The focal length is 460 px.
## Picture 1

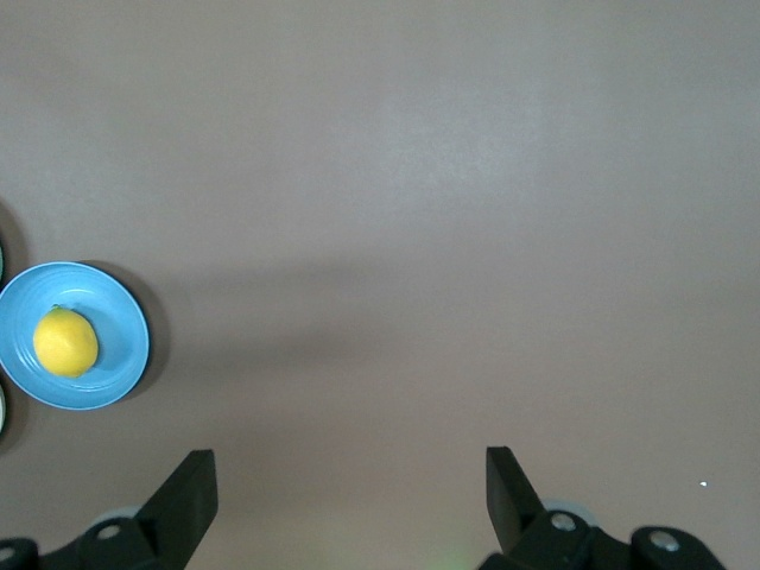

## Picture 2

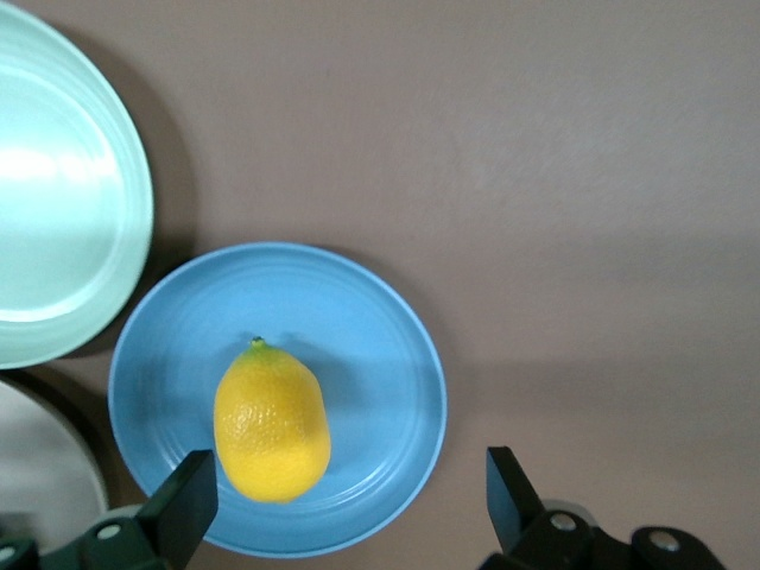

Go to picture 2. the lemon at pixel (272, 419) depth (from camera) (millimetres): 231
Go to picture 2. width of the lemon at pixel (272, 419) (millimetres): 60
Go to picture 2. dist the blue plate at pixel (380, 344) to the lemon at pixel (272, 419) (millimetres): 76
